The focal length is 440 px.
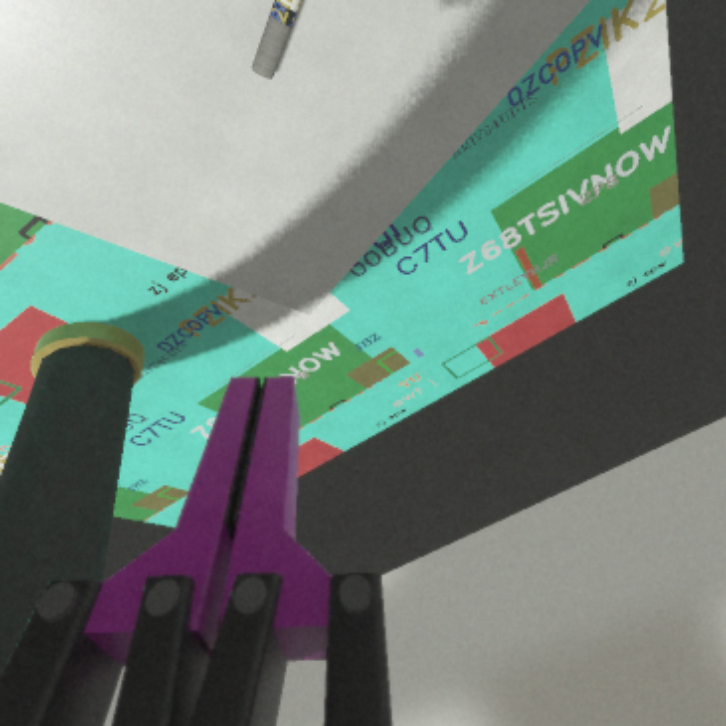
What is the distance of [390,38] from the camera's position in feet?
0.871

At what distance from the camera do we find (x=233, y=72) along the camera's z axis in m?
0.262

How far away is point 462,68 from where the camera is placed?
0.291 metres

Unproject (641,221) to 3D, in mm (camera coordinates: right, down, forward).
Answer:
(310, -159, 468)

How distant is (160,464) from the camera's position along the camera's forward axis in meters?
0.620

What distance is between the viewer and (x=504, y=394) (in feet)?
8.091

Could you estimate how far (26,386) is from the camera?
0.447 meters

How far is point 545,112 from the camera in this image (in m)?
0.336

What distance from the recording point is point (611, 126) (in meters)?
0.361

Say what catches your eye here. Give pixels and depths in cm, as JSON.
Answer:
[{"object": "battery", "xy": [277, 30], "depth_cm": 23.7}]
